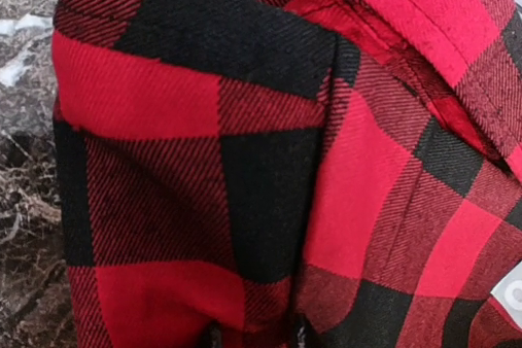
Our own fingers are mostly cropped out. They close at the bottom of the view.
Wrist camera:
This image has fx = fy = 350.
Measured at the fingertips, my distance to the cloth at (239, 157) is two inches.
